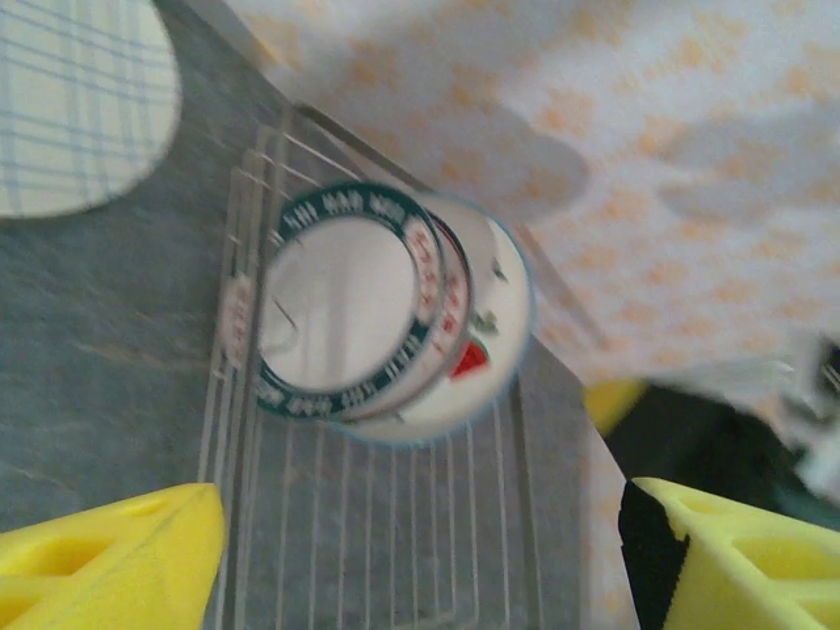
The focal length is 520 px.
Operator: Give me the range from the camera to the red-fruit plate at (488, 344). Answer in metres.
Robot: About 0.384 m
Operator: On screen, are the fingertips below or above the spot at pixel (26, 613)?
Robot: Above
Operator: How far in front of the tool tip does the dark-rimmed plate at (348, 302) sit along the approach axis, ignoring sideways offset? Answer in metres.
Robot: About 0.265 m
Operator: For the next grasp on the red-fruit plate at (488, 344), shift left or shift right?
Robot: Right
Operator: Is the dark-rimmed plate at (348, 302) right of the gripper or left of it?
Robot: Left
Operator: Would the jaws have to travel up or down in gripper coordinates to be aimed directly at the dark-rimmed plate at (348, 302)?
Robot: Down
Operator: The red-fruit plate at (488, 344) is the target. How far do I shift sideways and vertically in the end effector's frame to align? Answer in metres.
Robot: Right 0.051 m, then down 0.114 m
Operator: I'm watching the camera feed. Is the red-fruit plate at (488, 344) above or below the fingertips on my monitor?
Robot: Above
